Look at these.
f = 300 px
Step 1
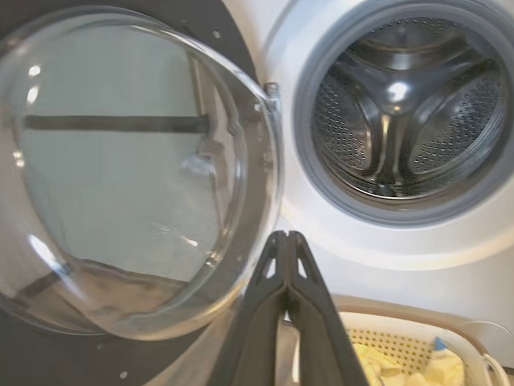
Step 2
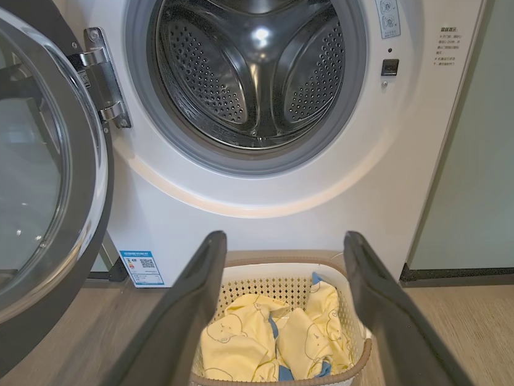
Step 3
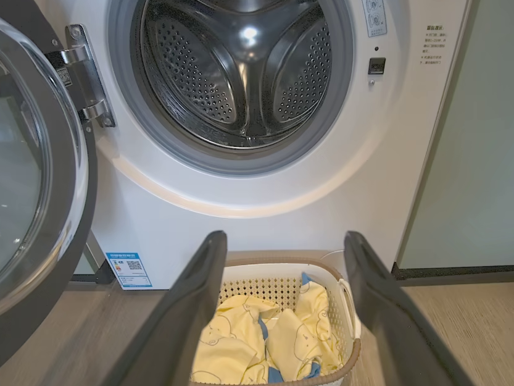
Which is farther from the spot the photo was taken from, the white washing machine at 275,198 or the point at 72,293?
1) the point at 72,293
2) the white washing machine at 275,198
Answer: 1)
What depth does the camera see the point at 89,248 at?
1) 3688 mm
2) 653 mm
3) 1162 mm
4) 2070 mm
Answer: 2)
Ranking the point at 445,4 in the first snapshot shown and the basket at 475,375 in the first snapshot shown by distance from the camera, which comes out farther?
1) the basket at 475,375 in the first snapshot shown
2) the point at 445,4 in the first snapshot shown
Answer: 1)
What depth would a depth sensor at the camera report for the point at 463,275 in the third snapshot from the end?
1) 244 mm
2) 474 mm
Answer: 2)
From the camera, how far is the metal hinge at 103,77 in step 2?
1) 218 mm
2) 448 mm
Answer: 2)
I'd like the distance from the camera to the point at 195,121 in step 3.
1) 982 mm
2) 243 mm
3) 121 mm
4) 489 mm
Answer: 4)
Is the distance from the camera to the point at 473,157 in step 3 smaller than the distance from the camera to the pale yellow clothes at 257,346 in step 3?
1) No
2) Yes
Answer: 2)
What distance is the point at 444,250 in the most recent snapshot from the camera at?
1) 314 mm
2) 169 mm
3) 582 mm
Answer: 3)
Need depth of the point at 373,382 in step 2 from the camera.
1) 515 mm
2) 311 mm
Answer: 1)
